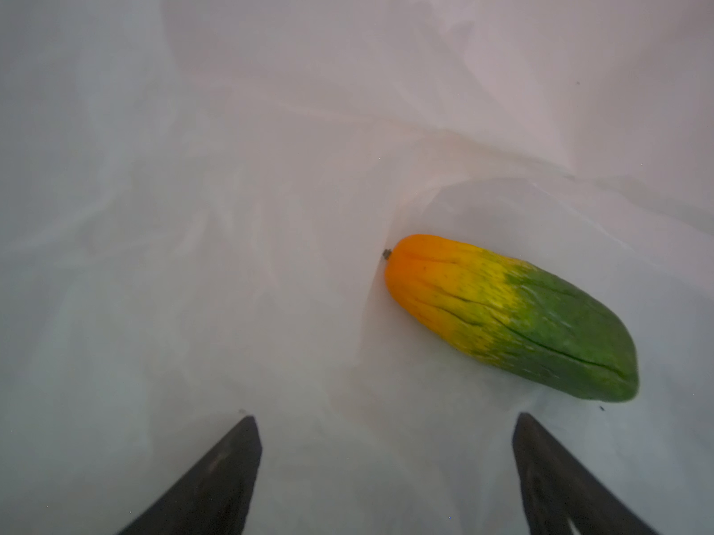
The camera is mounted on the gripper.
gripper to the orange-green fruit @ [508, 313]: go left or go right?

I'd say right.

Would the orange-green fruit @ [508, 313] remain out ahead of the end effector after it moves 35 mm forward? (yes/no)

Yes

